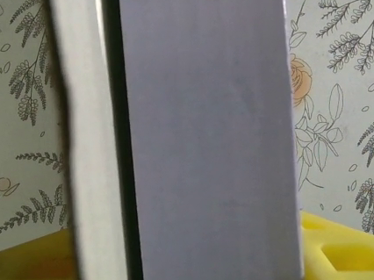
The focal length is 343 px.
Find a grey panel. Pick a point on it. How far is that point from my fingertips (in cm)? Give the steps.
Where the fingertips would meet: at (202, 226), depth ~ 9.4 cm
Grey panel: at (202, 109), depth ~ 5.3 cm
Forward = object depth - fingertip depth = 5.3 - 9.4 = -4.1 cm
Right of the fingertips ~ -0.1 cm
Down from the fingertips ~ -3.3 cm
Straight-line distance = sqrt(forward**2 + right**2 + down**2) = sqrt((-4.1)**2 + (-0.1)**2 + (-3.3)**2) = 5.3 cm
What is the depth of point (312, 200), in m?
0.195
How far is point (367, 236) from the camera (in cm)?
7.2
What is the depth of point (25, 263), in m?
0.066
